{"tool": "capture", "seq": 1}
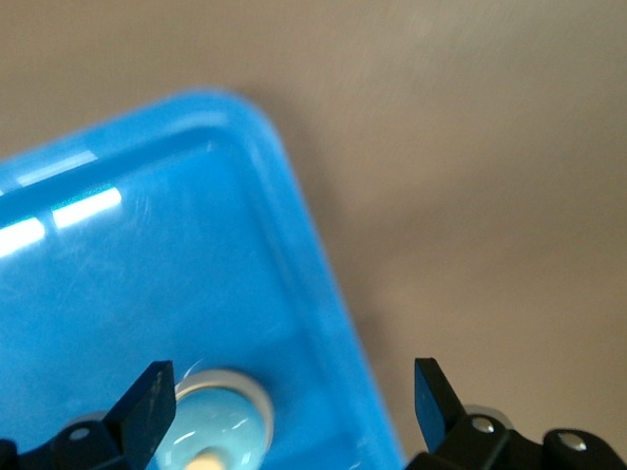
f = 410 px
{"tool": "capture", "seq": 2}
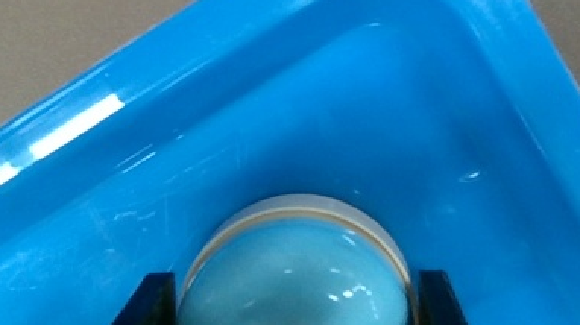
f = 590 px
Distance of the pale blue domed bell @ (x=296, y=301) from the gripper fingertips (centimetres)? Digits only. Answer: 4.0
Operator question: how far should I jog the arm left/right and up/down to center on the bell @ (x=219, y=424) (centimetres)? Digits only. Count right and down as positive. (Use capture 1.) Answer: -4.3, 5.5
